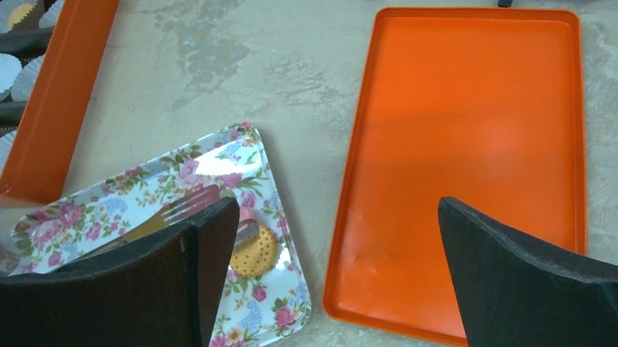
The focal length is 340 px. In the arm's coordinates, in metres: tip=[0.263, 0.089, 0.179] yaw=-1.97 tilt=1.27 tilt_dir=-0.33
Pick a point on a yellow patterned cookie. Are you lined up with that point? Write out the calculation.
Yellow patterned cookie: at (252, 261)
Where the gripper would land if lowered vertically: (378, 253)
Gap right in the image ~ -0.112 m
Gap up in the image ~ -0.006 m
Image right, in the arm's axes = (cos(yaw), sin(yaw)) = (cos(-1.97), sin(-1.97)) = (-0.389, -0.921)
Image up, in the arm's axes = (-sin(yaw), cos(yaw)) = (0.921, -0.389)
Move = gap right * image right + gap up * image up = -0.112 * (-0.389, -0.921) + (-0.006) * (0.921, -0.389) = (0.038, 0.105) m
New position = tip + move = (0.263, 0.089) + (0.038, 0.105) = (0.301, 0.194) m
Distance to move = sqrt(0.038**2 + 0.105**2) = 0.112 m
Lined up (within 0.02 m)? 0.112 >= 0.02, so no
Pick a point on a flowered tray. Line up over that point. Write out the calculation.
Flowered tray: at (65, 229)
Where the gripper would land if lowered vertically: (378, 253)
Gap right in the image ~ -0.337 m
Gap up in the image ~ 0.030 m
Image right, in the arm's axes = (cos(yaw), sin(yaw)) = (cos(-1.97), sin(-1.97)) = (-0.389, -0.921)
Image up, in the arm's axes = (-sin(yaw), cos(yaw)) = (0.921, -0.389)
Move = gap right * image right + gap up * image up = -0.337 * (-0.389, -0.921) + 0.030 * (0.921, -0.389) = (0.159, 0.299) m
New position = tip + move = (0.263, 0.089) + (0.159, 0.299) = (0.422, 0.388) m
Distance to move = sqrt(0.159**2 + 0.299**2) = 0.339 m
Lined up to begin with (within 0.02 m)? 0.339 >= 0.02, so no
